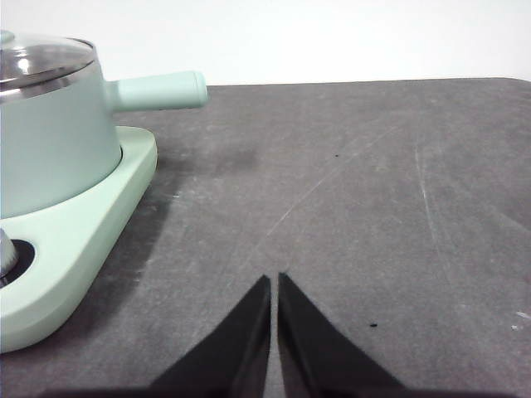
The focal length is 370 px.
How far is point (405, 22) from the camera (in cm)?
62.8
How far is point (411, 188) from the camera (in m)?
0.384
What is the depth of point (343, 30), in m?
0.638
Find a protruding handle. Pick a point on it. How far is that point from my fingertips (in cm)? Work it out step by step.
Where the fingertips would meet: at (275, 287), depth ≈ 12.3 cm
Protruding handle: at (158, 90), depth ≈ 31.6 cm
Ahead = object depth - fingertip depth = 31.6 - 12.3 = 19.3 cm
Right of the fingertips ≈ -9.6 cm
Down from the fingertips ≈ -12.0 cm
Total distance = √(ahead² + right² + down²) = √(19.3² + (-9.6)² + (-12.0)²) = 24.7 cm
